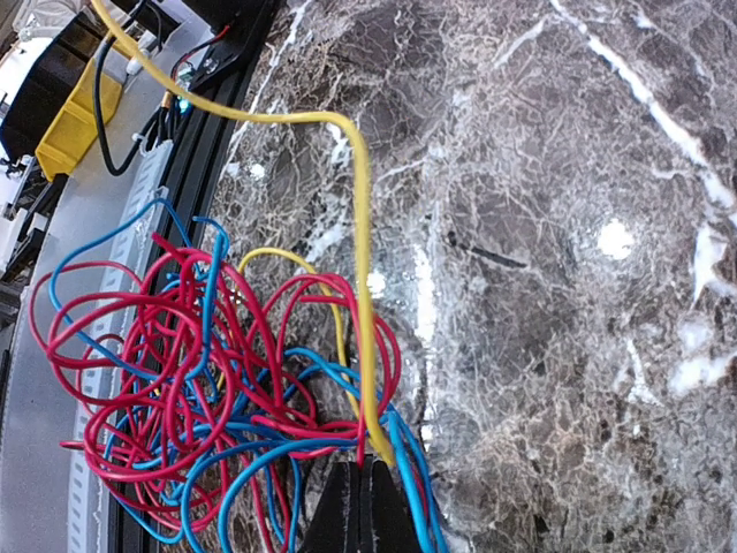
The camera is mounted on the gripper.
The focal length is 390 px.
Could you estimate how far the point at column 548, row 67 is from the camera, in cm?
11.6 cm
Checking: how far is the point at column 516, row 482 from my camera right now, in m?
0.081 m
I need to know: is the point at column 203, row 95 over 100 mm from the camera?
Yes
